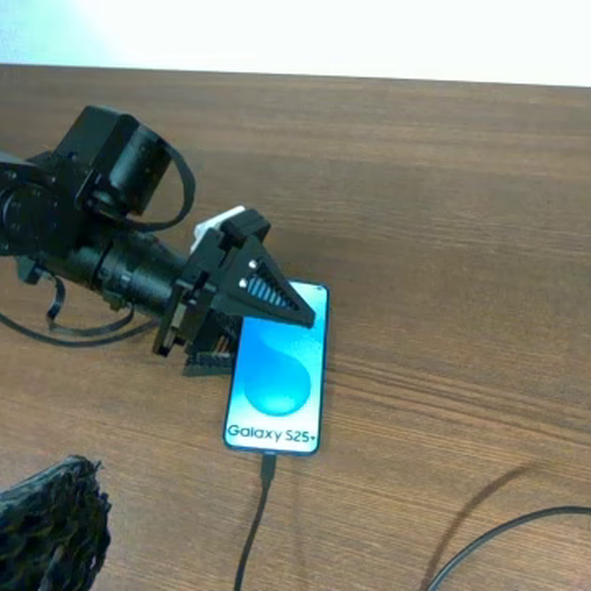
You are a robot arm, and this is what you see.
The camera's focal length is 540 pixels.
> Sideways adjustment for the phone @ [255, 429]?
It's 0.082 m to the left.
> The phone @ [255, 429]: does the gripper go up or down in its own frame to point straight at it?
Move the gripper down.
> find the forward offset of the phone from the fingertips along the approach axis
About 0.260 m.
